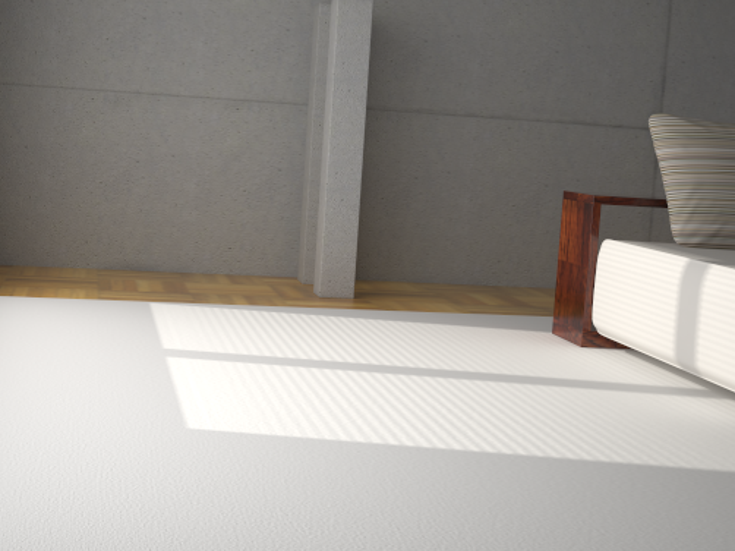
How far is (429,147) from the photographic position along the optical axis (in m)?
8.29

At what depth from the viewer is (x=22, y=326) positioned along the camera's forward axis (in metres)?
5.64

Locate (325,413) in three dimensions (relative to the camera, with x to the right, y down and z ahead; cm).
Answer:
(-14, 46, 429)

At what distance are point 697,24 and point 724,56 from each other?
287 mm

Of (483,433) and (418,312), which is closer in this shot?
(483,433)

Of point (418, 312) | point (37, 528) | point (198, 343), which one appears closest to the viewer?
point (37, 528)

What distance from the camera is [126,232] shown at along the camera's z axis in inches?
313

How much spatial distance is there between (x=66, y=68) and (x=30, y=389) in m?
3.84

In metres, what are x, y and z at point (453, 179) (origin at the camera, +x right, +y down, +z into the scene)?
(0.55, -0.62, 8.35)

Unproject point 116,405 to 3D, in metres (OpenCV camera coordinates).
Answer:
(-0.82, 0.42, 4.21)

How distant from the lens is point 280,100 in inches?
317

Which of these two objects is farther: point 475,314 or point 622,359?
point 475,314

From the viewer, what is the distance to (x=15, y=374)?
459 cm

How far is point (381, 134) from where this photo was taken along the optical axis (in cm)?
822

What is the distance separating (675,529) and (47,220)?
17.9 ft

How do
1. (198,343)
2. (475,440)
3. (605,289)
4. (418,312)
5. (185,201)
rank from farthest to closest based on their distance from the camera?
(185,201)
(418,312)
(605,289)
(198,343)
(475,440)

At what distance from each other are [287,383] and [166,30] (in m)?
3.75

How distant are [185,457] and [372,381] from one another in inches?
55.3

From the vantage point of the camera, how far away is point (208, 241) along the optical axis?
8.07 metres

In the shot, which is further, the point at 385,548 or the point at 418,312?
the point at 418,312

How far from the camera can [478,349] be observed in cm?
583

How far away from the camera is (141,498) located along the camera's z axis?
3.18 m

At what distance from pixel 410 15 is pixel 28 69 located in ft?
7.81
